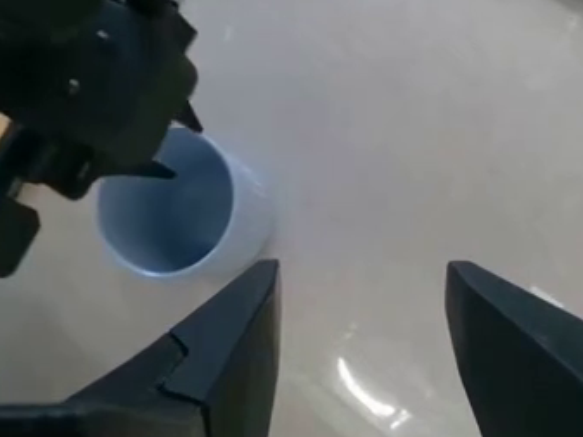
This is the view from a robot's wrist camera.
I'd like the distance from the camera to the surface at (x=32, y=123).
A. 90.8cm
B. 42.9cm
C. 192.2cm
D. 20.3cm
D
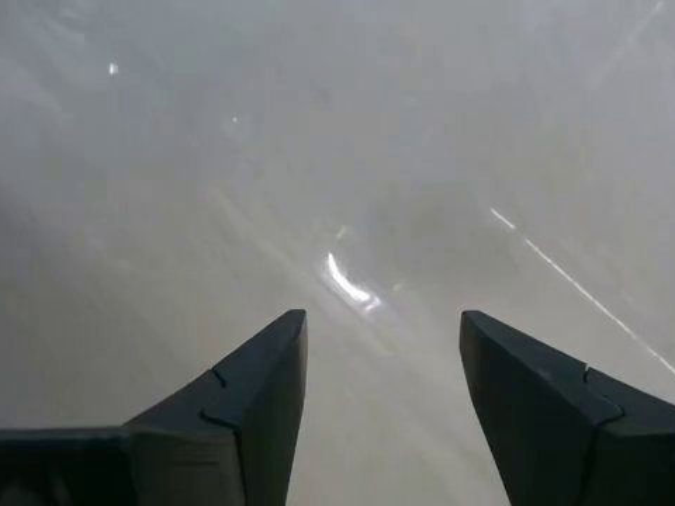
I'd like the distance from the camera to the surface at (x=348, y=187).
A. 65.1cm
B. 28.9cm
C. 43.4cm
B
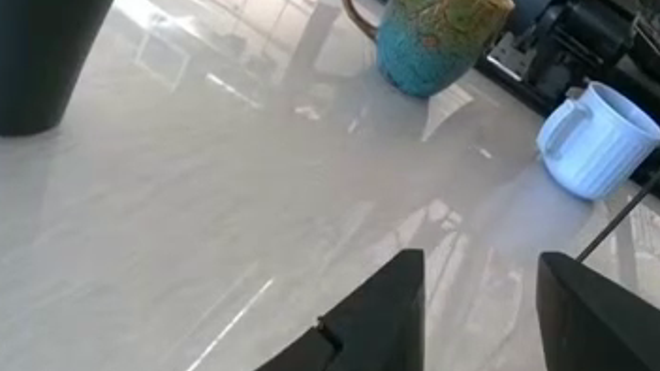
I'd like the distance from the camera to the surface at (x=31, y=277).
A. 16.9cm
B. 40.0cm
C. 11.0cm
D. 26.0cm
D
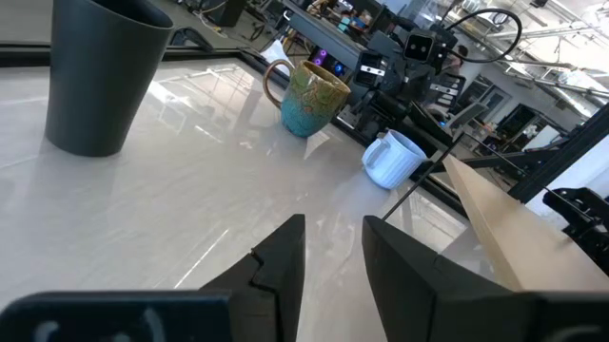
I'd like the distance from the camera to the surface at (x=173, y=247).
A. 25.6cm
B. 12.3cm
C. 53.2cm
A
